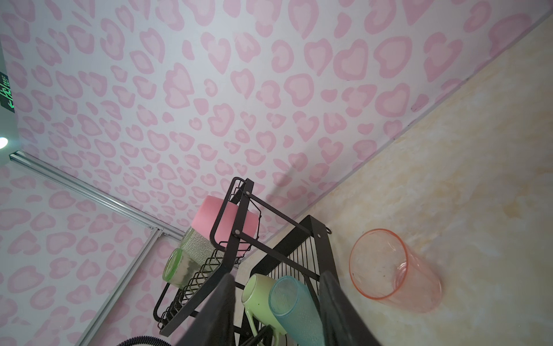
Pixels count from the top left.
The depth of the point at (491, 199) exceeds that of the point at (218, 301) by 17.8 cm.
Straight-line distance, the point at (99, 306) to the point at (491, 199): 102.5 cm.
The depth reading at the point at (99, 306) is 64.1 cm.
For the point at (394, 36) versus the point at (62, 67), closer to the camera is the point at (394, 36).
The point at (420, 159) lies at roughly 37.0 cm from the camera.
